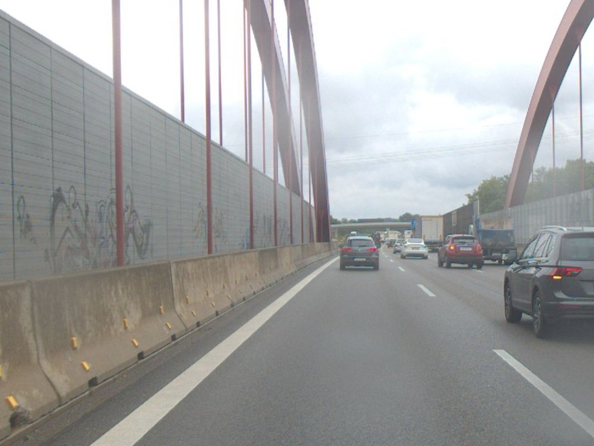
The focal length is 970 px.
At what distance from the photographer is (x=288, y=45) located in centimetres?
5705

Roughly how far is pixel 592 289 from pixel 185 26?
90.2 ft

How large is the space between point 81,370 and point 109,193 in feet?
40.9

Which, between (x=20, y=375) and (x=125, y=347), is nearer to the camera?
(x=20, y=375)

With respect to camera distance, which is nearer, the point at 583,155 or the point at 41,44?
the point at 41,44

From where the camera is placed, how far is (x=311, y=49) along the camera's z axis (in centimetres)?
7005

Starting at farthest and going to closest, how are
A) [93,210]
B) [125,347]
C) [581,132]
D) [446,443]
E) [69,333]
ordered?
1. [581,132]
2. [93,210]
3. [125,347]
4. [69,333]
5. [446,443]

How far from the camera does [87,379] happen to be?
8967 millimetres

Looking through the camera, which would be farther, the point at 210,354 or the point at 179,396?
the point at 210,354

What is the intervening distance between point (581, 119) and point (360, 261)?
31051mm

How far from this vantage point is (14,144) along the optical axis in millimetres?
15588

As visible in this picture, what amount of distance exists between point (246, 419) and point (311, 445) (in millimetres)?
1225

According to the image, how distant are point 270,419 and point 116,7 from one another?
36.4 feet

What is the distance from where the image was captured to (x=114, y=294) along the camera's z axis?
10733 millimetres

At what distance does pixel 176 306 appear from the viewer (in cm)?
1406

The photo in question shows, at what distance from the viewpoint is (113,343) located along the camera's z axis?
1039cm

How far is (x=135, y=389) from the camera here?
31.4 ft

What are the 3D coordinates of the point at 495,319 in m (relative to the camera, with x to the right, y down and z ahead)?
(3.65, 1.69, 17.72)

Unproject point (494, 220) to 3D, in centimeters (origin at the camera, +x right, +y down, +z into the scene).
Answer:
(1139, -14, 5558)

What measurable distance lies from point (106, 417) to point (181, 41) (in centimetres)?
3036

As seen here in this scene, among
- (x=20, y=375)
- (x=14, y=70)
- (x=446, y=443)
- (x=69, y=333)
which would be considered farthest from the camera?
(x=14, y=70)

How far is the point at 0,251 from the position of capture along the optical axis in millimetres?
14976

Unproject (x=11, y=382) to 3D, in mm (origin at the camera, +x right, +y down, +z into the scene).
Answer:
(-2102, 1127, 7413)
